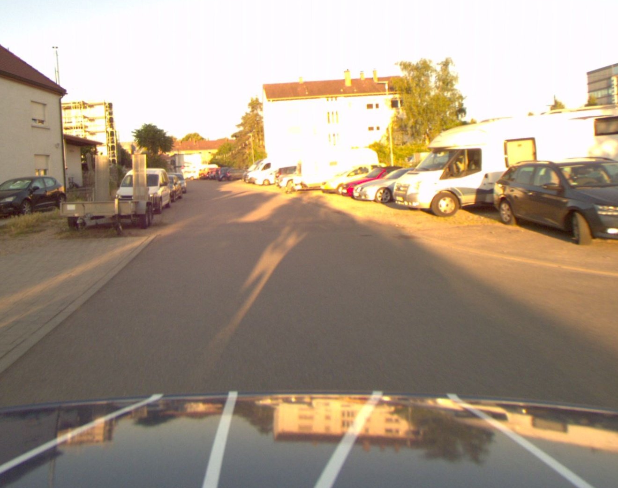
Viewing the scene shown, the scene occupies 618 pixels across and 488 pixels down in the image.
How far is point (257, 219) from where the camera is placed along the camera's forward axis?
1413 centimetres

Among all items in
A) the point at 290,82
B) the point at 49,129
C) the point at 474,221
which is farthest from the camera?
the point at 290,82

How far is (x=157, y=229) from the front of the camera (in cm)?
1259

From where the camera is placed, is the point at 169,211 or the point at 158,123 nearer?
the point at 169,211

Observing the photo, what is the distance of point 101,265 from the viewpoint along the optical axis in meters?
7.58

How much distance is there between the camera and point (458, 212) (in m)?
13.8

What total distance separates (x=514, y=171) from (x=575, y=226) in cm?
246

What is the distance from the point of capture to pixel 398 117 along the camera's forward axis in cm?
4626

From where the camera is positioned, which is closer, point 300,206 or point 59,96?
point 300,206

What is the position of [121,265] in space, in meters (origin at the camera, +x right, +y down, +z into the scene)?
(-3.52, 0.42, 7.63)

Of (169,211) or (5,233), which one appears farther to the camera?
(169,211)

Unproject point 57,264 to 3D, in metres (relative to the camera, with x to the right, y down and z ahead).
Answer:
(-4.81, 0.44, 7.60)

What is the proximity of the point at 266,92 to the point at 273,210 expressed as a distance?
1570 inches

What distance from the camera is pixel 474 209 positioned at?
46.8 ft

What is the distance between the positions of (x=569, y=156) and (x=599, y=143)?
88 centimetres

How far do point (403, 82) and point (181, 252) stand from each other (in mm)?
41646

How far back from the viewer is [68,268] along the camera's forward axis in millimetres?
7368

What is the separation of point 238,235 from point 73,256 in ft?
13.4

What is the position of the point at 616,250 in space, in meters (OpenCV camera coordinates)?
(4.98, 0.03, 8.21)

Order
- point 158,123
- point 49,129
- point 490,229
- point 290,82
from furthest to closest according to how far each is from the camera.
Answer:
1. point 290,82
2. point 158,123
3. point 49,129
4. point 490,229

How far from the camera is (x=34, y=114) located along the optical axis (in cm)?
1845

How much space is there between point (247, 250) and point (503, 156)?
25.7 ft

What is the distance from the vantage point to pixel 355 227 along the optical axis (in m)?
12.2
